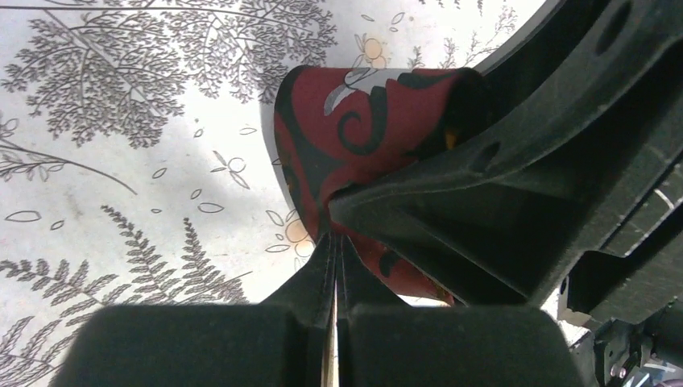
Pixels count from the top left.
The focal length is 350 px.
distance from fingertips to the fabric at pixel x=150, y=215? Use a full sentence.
Right now, the fabric at pixel x=150, y=215 is 7.5 centimeters from the gripper tips.
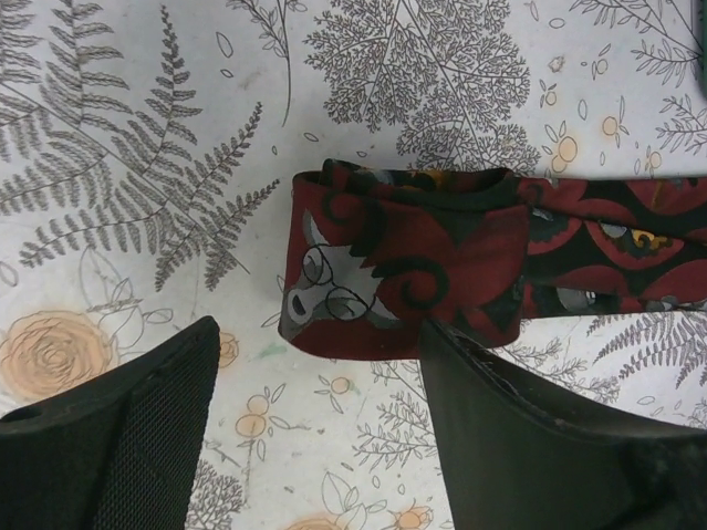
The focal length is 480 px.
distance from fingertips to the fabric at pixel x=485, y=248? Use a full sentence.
Right now, the fabric at pixel x=485, y=248 is 5.6 centimeters from the gripper tips.
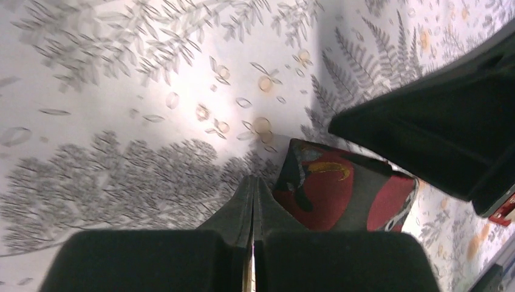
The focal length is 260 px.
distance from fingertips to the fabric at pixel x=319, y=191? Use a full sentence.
Right now, the fabric at pixel x=319, y=191 is 3.8 centimeters from the gripper tips.
